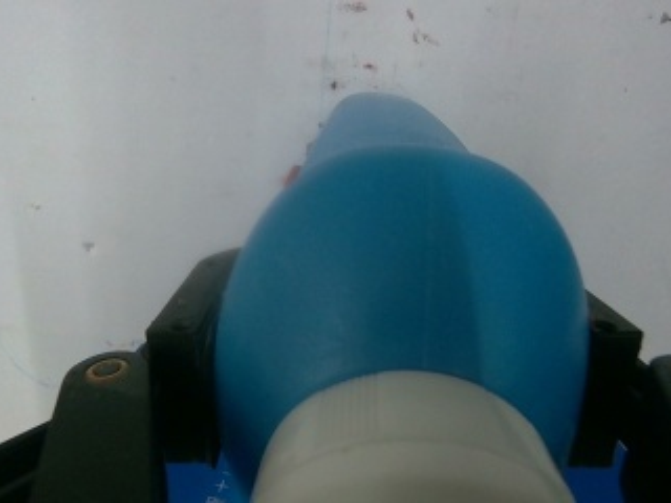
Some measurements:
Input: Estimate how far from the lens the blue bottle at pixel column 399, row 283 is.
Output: ~0.065 meters
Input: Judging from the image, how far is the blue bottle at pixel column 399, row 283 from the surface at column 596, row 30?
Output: ~0.197 meters
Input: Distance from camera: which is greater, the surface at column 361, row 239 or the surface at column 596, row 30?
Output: the surface at column 596, row 30
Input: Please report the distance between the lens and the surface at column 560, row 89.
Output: ~0.206 meters
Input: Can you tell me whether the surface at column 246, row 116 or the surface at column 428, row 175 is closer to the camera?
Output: the surface at column 428, row 175
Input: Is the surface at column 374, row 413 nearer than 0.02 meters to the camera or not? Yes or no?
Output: no
